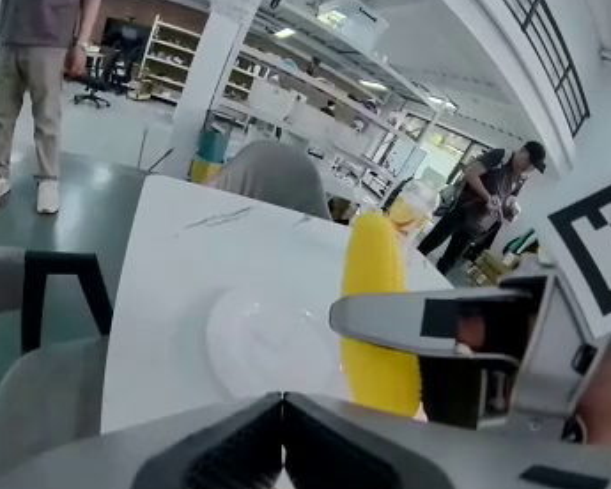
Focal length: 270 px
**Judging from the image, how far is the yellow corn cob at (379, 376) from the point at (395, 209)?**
343 mm

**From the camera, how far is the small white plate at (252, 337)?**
223 mm

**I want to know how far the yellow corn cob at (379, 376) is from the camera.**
143 mm

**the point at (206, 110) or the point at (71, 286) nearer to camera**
the point at (71, 286)

